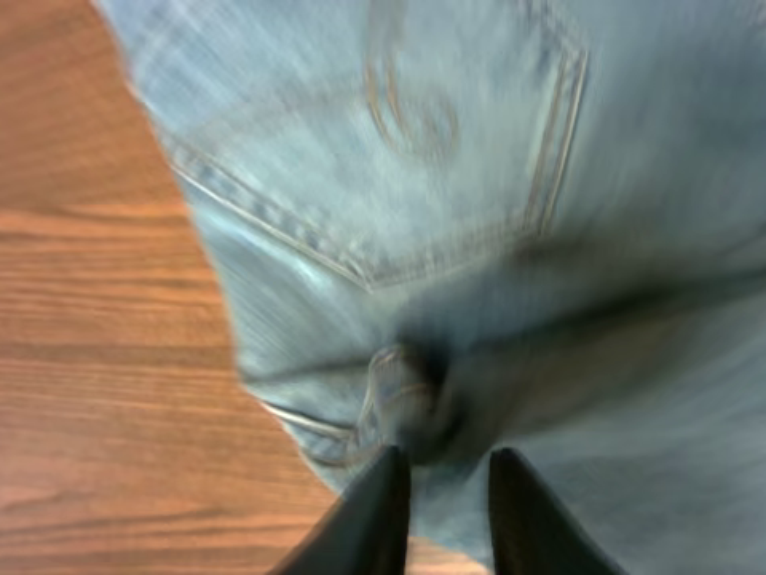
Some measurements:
[request] The gripper should point straight at the jeans near <559, 192>. How far must it move in each in-plane direction?
[reply] Right: 4.2 cm; up: 2.1 cm
[request] how much further does the gripper need to advance to be level with the jeans near <559, 192>
[reply] About 12.3 cm
